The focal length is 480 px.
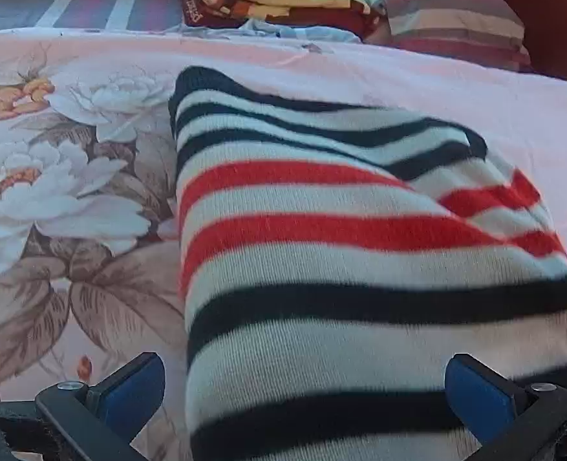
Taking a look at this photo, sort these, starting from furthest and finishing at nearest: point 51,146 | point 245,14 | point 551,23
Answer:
point 551,23 > point 245,14 > point 51,146

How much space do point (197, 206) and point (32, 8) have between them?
140.2 cm

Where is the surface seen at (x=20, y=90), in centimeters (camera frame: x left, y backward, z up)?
(21.4, -34.0, 11.4)

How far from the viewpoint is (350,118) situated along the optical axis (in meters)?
0.297

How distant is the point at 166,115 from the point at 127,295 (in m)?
0.166

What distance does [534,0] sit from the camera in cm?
140.8

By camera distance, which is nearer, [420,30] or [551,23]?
[420,30]

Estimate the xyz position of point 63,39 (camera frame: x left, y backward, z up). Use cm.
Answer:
(21.0, -39.9, 18.1)

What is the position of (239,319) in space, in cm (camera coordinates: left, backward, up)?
(1.5, -16.2, -3.0)

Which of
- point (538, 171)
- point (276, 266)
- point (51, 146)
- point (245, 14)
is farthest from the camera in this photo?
point (245, 14)

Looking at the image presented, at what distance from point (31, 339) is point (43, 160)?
137mm

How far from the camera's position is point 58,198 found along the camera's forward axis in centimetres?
26.5

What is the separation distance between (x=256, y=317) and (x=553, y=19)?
65.66 inches

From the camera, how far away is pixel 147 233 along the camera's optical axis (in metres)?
0.260

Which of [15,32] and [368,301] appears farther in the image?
[15,32]

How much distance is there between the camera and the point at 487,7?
1.216m

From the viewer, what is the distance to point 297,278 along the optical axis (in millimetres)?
173

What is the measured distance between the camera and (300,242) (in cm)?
17.7

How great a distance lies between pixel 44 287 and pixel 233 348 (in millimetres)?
122

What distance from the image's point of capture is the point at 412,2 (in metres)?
1.207

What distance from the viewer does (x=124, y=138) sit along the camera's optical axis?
0.317 m

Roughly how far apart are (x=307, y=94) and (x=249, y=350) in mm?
294

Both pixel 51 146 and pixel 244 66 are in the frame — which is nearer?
pixel 51 146
